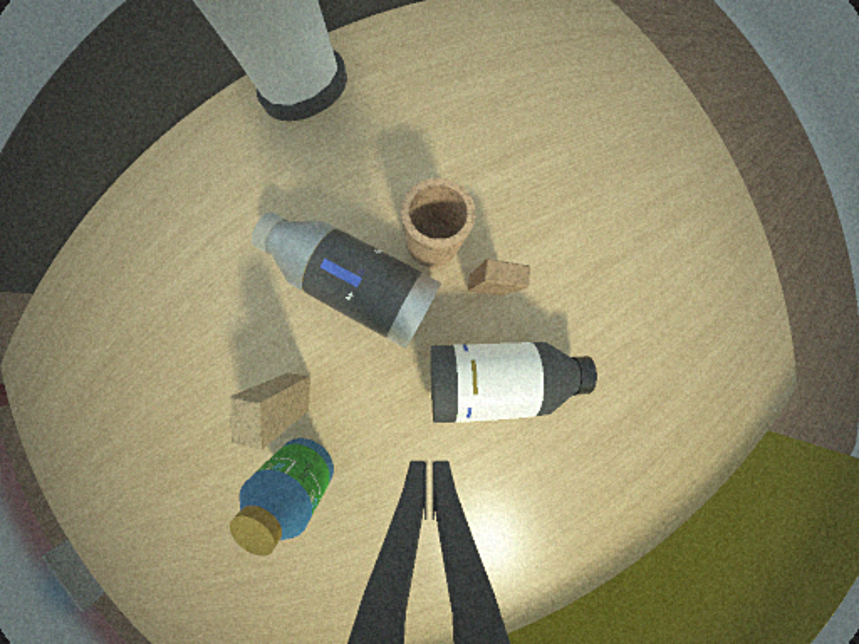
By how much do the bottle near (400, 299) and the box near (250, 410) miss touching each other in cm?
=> 6.0
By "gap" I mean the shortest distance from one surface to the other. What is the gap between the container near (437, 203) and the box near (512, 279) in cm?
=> 1.8
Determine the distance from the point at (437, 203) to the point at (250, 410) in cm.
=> 17.4
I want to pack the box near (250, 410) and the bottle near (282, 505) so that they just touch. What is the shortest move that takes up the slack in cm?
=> 2.6
